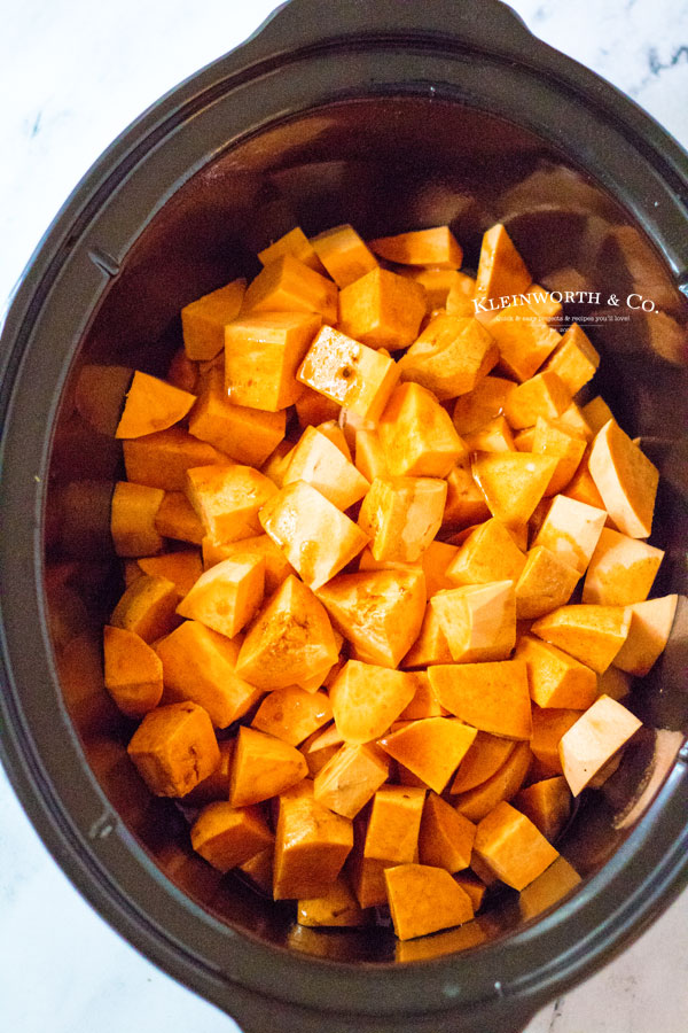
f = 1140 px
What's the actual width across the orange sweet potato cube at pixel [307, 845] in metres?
0.024 m
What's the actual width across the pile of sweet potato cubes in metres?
0.184 m
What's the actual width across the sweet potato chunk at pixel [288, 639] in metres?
0.035 m
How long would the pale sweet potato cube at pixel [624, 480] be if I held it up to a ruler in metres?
0.041 m
